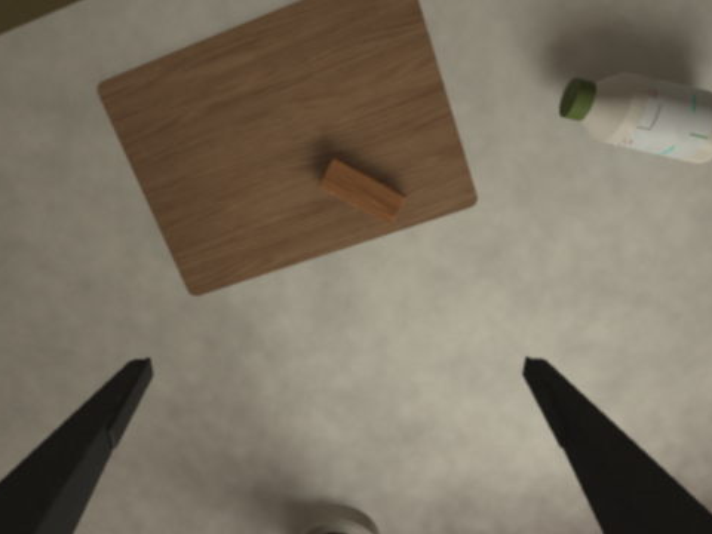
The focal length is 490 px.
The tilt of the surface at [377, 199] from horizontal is 0 deg.
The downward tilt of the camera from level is 71 deg.
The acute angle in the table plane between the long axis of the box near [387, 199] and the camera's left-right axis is 29 deg.
